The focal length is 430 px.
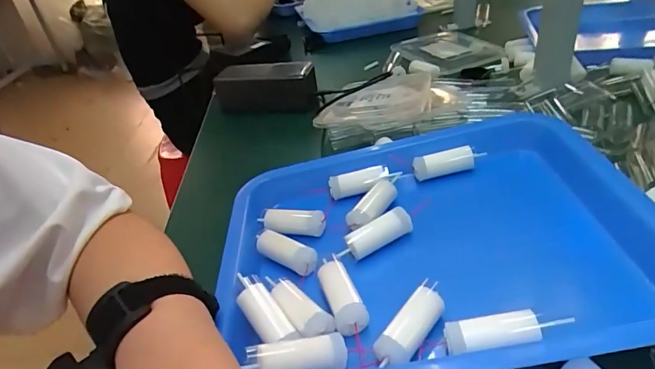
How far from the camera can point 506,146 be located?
0.368 meters

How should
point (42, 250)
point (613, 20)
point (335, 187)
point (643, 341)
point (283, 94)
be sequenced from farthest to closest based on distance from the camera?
point (613, 20) → point (283, 94) → point (335, 187) → point (42, 250) → point (643, 341)

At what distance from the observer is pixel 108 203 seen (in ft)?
0.975

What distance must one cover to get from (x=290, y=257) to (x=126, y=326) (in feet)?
0.401

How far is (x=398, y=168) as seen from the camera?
376 mm

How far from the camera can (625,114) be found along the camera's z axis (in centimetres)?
43.5

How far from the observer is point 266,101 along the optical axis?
567mm

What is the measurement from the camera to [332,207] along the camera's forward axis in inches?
14.61

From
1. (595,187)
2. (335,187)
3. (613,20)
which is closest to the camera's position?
(595,187)

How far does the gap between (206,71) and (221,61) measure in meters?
0.067

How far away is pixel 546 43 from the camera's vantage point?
51.1cm

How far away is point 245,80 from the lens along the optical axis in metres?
0.560

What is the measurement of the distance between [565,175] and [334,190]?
0.603 feet

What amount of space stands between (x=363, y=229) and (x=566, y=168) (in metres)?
0.167

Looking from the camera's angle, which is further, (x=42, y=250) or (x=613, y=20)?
(x=613, y=20)

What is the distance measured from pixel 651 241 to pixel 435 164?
0.523ft

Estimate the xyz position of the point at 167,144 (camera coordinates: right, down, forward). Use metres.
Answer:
(-0.464, -0.116, 1.241)

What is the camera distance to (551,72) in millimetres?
521

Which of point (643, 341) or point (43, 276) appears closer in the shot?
point (643, 341)

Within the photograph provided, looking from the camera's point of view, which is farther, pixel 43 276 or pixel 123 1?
pixel 123 1

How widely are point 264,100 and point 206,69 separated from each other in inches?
8.42

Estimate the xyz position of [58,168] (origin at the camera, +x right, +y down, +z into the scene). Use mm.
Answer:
(-184, -11, 291)

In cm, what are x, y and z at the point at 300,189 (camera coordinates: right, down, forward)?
(-2.4, 0.5, 37.8)
